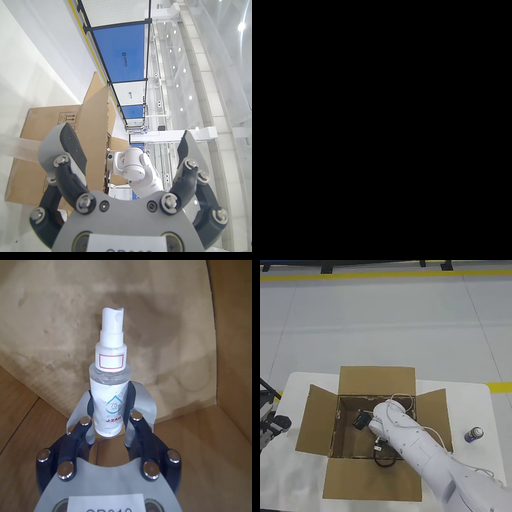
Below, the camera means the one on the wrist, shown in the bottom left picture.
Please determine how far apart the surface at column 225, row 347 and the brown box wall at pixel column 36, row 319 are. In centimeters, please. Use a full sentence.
A straight line from the surface at column 225, row 347 to the brown box wall at pixel column 36, row 319 would be 18.2 cm long.
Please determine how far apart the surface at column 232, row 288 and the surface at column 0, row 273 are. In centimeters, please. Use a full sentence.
A straight line from the surface at column 232, row 288 to the surface at column 0, row 273 would be 18.1 cm long.
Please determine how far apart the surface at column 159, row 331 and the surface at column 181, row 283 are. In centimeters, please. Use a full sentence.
A straight line from the surface at column 159, row 331 to the surface at column 181, row 283 would be 4.1 cm long.
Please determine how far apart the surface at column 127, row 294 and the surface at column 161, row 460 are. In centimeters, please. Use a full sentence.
A straight line from the surface at column 127, row 294 to the surface at column 161, row 460 would be 12.5 cm long.
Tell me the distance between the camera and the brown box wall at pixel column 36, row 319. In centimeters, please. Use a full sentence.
The camera sees the brown box wall at pixel column 36, row 319 at a depth of 9.7 cm.
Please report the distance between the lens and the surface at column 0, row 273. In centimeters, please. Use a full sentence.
The surface at column 0, row 273 appears at a camera distance of 7.3 cm.
